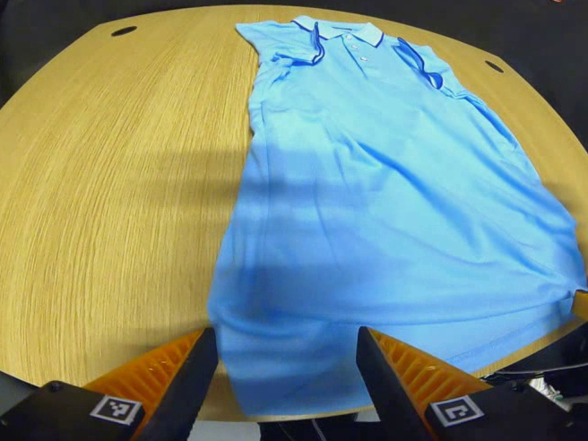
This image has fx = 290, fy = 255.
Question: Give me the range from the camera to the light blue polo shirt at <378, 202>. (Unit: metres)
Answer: Roughly 0.215m from the viewpoint.

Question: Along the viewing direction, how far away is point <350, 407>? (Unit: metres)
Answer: I'd say 0.145m.

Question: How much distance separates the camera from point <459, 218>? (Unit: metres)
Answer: About 0.215m from the camera.

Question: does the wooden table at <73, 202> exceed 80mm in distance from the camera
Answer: yes

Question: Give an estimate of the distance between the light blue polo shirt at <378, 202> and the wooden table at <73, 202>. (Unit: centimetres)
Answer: Roughly 25.7cm.

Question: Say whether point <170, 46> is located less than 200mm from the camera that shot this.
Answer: no

